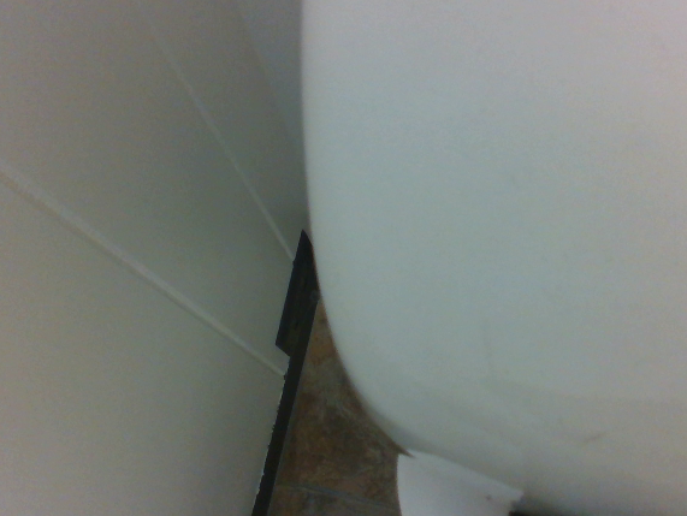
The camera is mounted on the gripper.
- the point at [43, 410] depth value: 13 in.
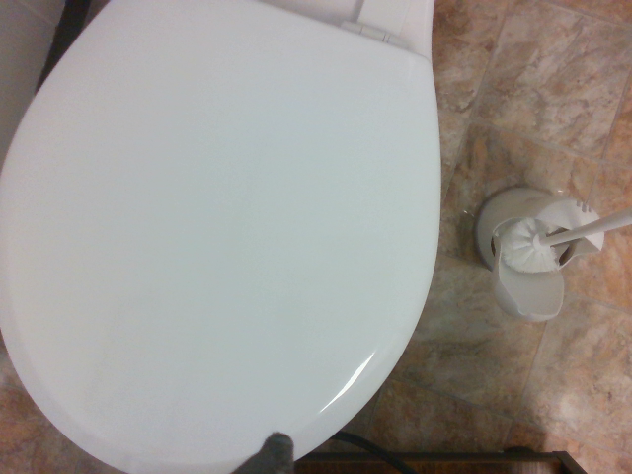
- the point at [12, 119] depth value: 32 in.
